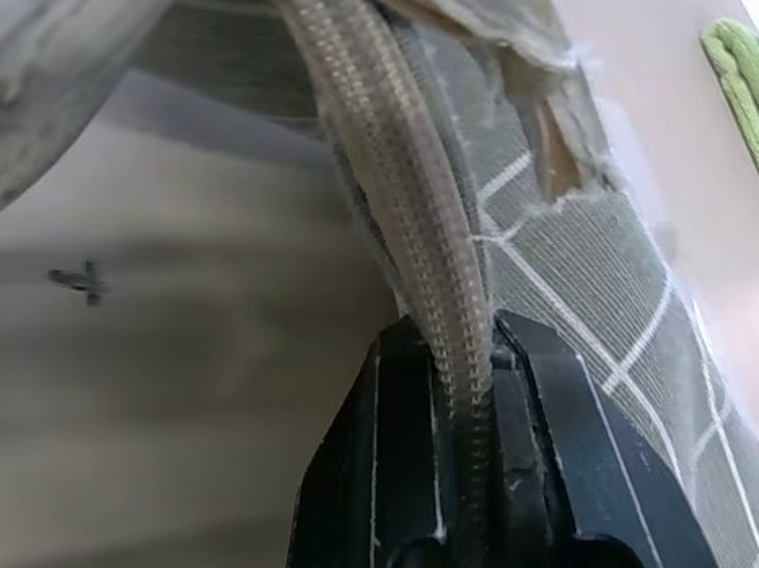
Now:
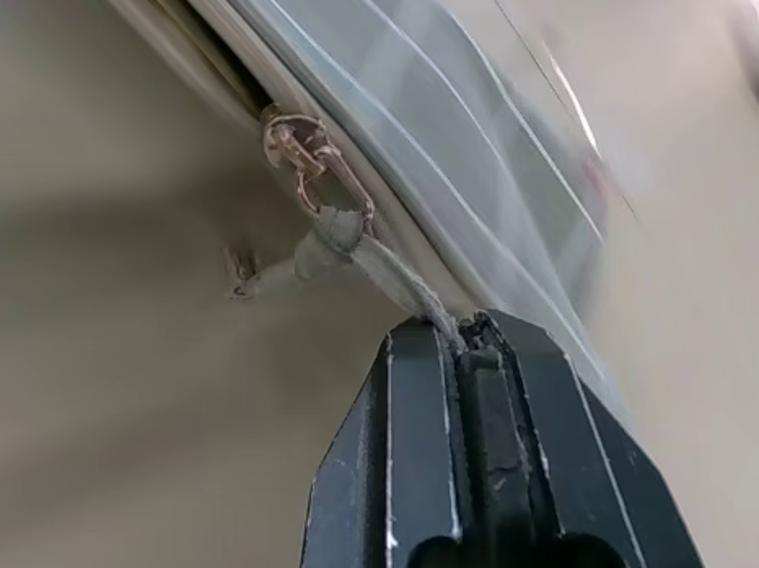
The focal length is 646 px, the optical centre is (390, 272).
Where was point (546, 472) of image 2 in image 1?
on the gripper
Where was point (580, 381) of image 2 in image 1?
on the gripper
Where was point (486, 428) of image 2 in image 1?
on the gripper
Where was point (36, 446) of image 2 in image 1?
out of view
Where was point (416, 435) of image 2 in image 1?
on the gripper
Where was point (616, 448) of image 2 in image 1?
on the gripper
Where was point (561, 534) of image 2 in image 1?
on the gripper
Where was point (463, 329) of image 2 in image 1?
on the gripper
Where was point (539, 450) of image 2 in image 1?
on the gripper
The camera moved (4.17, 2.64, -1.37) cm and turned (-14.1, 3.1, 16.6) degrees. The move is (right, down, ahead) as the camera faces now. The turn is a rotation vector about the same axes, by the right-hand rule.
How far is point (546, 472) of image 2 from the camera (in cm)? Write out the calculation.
In image 1: it moves with the camera, so can't triangulate
Depth: about 6.2 cm
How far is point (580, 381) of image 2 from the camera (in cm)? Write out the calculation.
In image 1: it moves with the camera, so can't triangulate
Depth: about 7.3 cm
